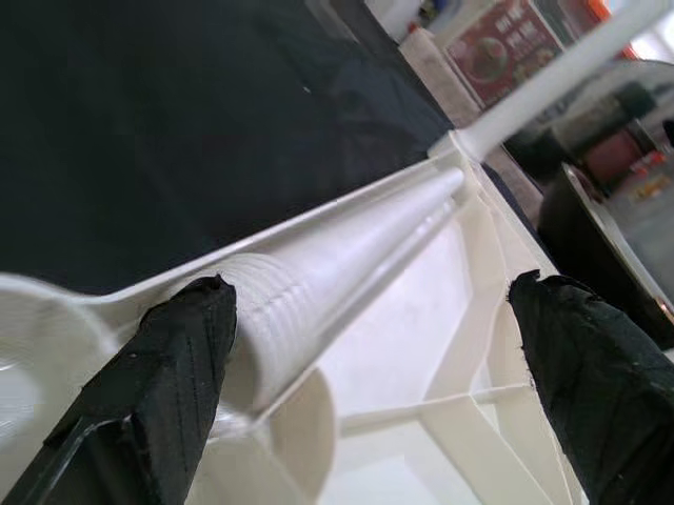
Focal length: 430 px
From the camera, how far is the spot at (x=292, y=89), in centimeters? Estimated at 31.5 centimeters.
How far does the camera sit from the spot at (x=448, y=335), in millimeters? About 263 millimeters from the camera.
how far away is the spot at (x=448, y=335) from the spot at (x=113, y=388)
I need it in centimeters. About 22.8 centimeters, straight-line.
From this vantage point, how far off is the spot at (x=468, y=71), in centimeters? Roughly 94.2 centimeters.
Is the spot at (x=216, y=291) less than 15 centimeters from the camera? Yep.
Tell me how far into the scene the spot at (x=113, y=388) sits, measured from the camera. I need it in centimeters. About 6.2 centimeters.
